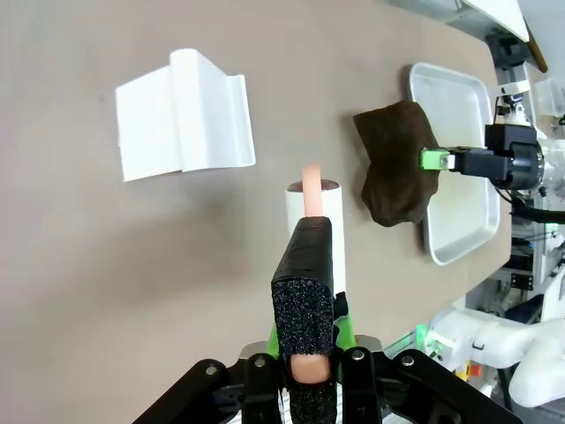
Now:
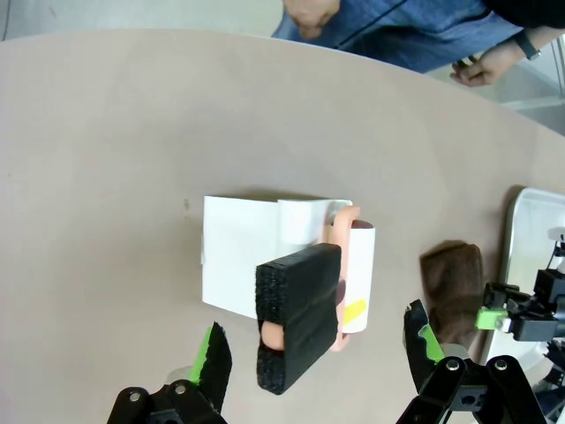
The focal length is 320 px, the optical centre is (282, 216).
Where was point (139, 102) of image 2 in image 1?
[57, 34]
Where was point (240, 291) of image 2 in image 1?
[153, 152]
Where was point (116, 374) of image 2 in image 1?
[60, 284]
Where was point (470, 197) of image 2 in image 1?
[361, 73]
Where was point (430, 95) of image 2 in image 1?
out of view
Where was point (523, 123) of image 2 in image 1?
[403, 15]
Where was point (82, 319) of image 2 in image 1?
[22, 231]
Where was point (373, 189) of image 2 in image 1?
[262, 69]
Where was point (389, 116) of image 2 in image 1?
[265, 12]
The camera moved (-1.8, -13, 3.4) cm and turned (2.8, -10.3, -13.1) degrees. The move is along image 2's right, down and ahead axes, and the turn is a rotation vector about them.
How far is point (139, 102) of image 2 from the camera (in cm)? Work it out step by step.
Match in image 1: (57, 34)
Lens distortion: too large to triangulate
Depth ~ 26.1 cm
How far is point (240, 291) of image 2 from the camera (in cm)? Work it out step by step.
Match in image 1: (153, 152)
Lens distortion: too large to triangulate
Depth ~ 26.7 cm
